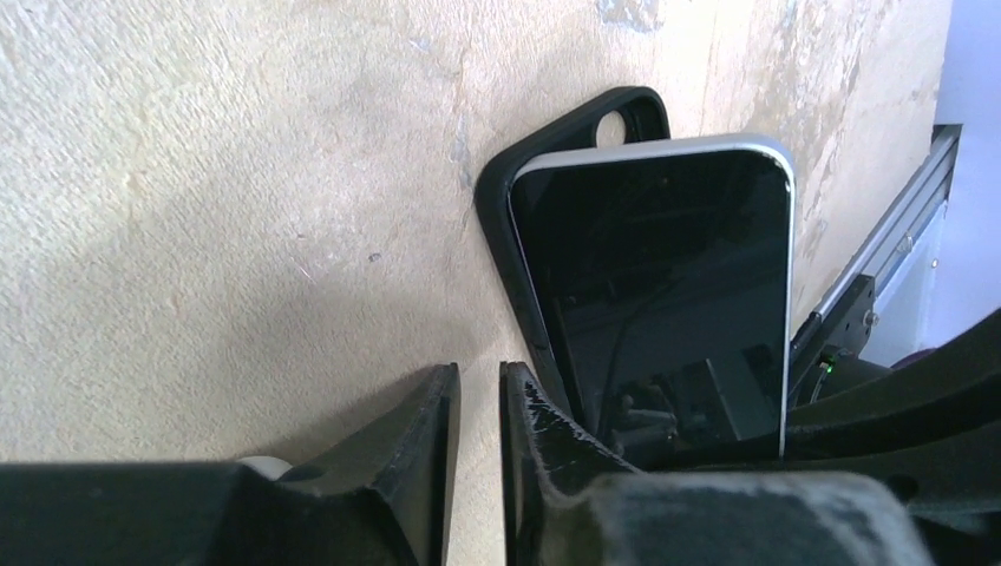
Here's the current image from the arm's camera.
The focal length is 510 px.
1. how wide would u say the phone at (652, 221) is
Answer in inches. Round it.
Approximately 3 in.
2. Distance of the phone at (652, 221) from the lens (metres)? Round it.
Approximately 0.14 m.
